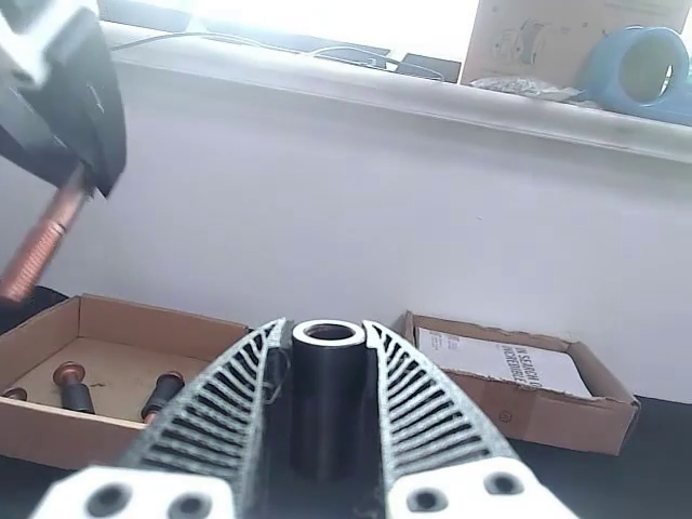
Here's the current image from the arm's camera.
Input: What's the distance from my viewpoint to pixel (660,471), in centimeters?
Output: The distance from the camera to pixel (660,471) is 39.6 centimeters.
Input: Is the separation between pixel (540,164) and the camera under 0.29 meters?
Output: No
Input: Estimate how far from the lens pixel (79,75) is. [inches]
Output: Pixel (79,75) appears at a camera distance of 6.8 inches.
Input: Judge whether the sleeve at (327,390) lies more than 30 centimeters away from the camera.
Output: No
